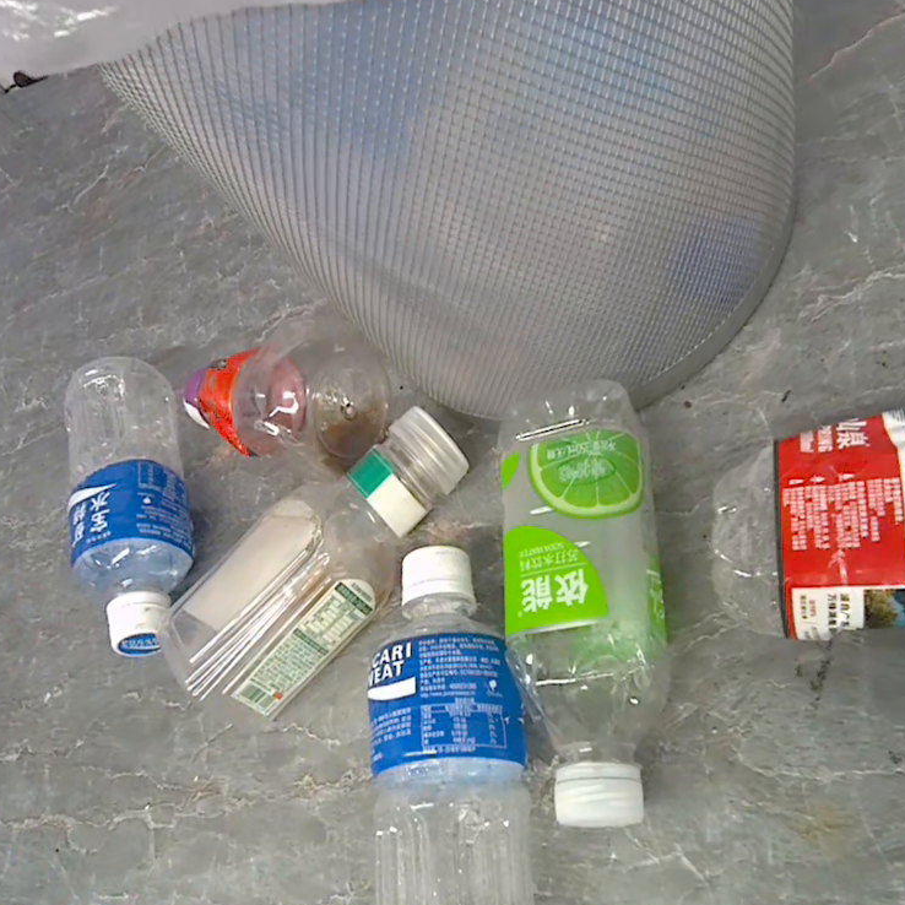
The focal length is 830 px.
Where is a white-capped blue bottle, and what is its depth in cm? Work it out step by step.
Location: (125, 510)
Endpoints: (113, 356), (143, 655)
Apparent size = √((143 - 113)² + (655 - 356)²) = 301 px
Physical size ≈ 16.7 cm
Distance from the camera = focal length × physical size / apparent size = 830 × 16.7 / 301 = 46.0 cm
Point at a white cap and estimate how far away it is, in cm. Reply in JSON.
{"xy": [600, 791], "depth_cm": 29.6}
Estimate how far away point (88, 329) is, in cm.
60.1
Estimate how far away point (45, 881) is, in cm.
45.5
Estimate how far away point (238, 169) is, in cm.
25.2
